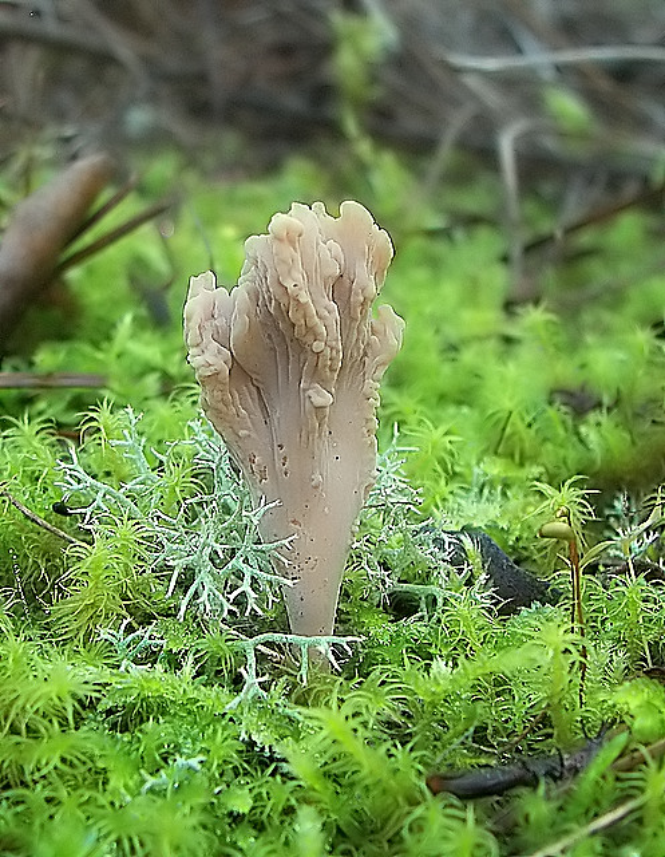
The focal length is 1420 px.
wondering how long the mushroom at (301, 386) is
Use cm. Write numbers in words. Six centimetres
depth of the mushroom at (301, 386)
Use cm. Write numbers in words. Nineteen centimetres
